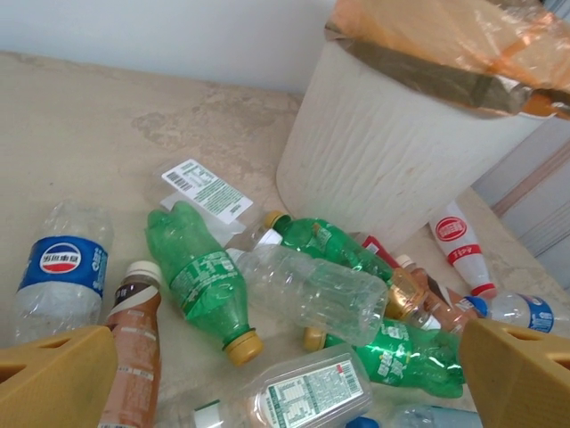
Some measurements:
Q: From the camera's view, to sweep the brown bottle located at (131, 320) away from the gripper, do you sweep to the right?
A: No.
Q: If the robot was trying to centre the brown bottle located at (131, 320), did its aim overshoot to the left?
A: No.
